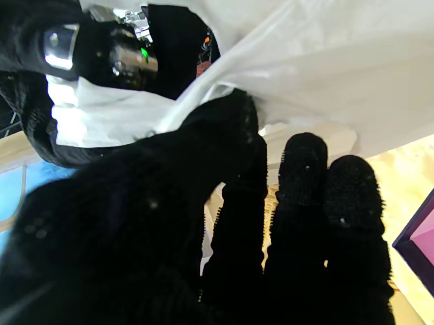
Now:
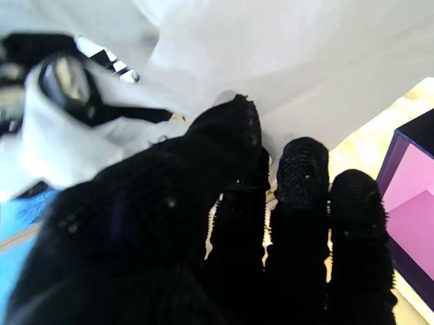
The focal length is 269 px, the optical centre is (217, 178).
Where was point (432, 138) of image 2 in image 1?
out of view
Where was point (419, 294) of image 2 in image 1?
out of view
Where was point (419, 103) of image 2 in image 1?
out of view
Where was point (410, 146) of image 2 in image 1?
out of view
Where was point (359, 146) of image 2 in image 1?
[398, 160]
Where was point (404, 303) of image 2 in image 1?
out of view
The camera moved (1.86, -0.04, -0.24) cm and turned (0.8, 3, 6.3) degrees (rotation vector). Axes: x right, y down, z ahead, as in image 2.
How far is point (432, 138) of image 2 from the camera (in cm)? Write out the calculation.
Match in image 1: out of view, so can't triangulate
Depth by eye ≈ 13.3 cm
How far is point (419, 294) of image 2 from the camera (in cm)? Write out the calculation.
Match in image 1: out of view, so can't triangulate
Depth by eye ≈ 20.0 cm
